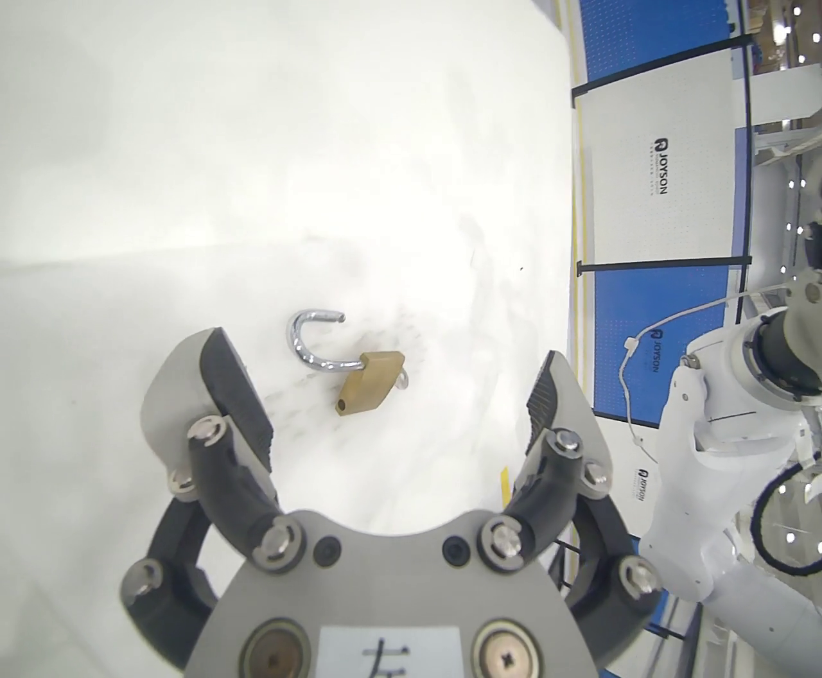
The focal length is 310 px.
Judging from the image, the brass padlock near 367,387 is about 4.8 cm long.
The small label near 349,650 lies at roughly 4.6 cm from the camera.
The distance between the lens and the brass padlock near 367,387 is 19.1 cm.
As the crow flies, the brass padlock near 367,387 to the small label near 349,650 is 14.7 cm.
